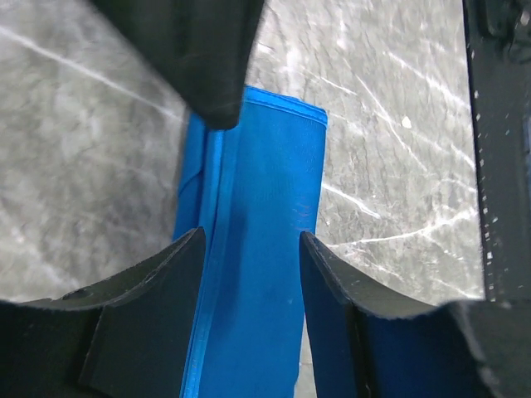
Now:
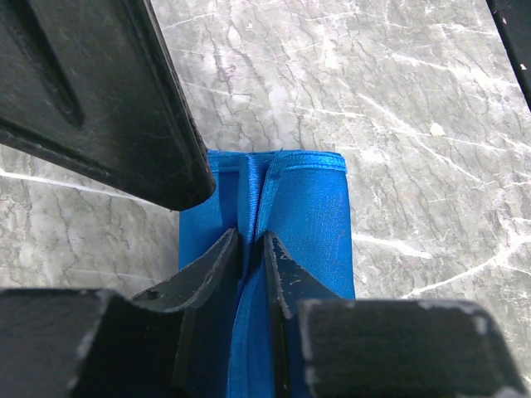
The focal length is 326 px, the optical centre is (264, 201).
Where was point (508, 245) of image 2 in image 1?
[433, 223]
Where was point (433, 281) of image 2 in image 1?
[377, 236]
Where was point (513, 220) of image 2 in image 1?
[441, 206]
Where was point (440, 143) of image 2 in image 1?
[406, 133]
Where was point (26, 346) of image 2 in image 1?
on the gripper
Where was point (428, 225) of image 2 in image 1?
[383, 193]
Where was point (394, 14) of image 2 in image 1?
[397, 20]
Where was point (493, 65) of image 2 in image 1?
[457, 85]
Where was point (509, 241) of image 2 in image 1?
[435, 220]
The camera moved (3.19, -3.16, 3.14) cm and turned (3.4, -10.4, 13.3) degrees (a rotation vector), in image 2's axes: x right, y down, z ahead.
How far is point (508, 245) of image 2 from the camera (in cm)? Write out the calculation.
Same point in image 1: (433, 223)
Lens distortion: small
Without the rotation = (433, 223) rotated by (-3.4, 10.4, -13.3) degrees = (520, 194)
Parallax in y = 194 − 245 = -51 px
Pixels from centre = 194 − 201 = -7 px
Depth = (focal length × move down − pixels from centre × move ahead) / parallax = (326 × (-3.16) − (-7) × 3.14) / (-51) = (-1030.16 − (-21.98)) / (-51) = -1008.18 / (-51) = 19.8 cm
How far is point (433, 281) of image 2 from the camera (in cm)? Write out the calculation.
Same point in image 1: (377, 236)
Lens distortion: small
Without the rotation = (377, 236) rotated by (-3.4, 10.4, -13.3) degrees = (457, 223)
Parallax in y = 223 − 281 = -58 px
Pixels from centre = 223 − 201 = 22 px
Depth = (focal length × move down − pixels from centre × move ahead) / parallax = (326 × (-3.16) − 22 × 3.14) / (-58) = (-1030.16 − 69.08) / (-58) = -1099.24 / (-58) = 19.0 cm
